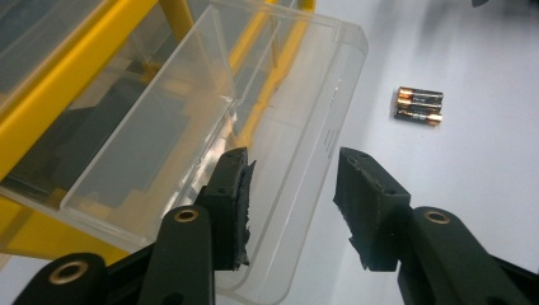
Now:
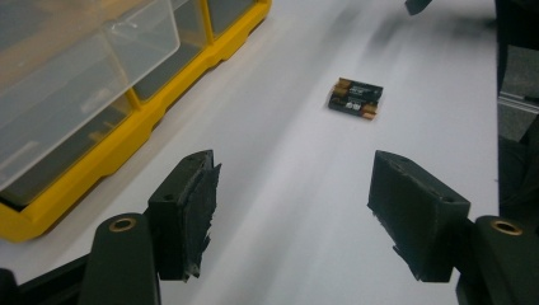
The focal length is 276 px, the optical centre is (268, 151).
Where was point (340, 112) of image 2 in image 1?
[406, 122]
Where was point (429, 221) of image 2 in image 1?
on the gripper
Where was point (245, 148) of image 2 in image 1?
[329, 168]
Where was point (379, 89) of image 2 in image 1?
[439, 95]
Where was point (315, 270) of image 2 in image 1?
hidden
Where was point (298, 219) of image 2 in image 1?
hidden
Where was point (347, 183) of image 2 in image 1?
[426, 193]
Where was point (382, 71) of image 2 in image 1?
[436, 72]
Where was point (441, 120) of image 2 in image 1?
[501, 120]
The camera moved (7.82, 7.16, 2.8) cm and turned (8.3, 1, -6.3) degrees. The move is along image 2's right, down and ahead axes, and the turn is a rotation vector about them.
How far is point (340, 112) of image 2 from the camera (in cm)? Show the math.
Match in image 1: (406, 122)
Lens distortion: small
With the camera's turn undone = (406, 122) rotated by (-8.3, -1, 6.3) degrees = (400, 177)
Disparity in y = 177 - 112 = 65 px
Pixels from centre = 177 - 151 = 26 px
Depth = (focal length * move down - pixels from centre * move ahead) / disparity = (276 * 7.16 - 26 * 2.8) / 65 = (1976.16 - 72.8) / 65 = 1903.36 / 65 = 29.3 cm
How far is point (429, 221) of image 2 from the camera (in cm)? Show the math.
Match in image 1: it moves with the camera, so can't triangulate
Estimated depth ~ 7.3 cm
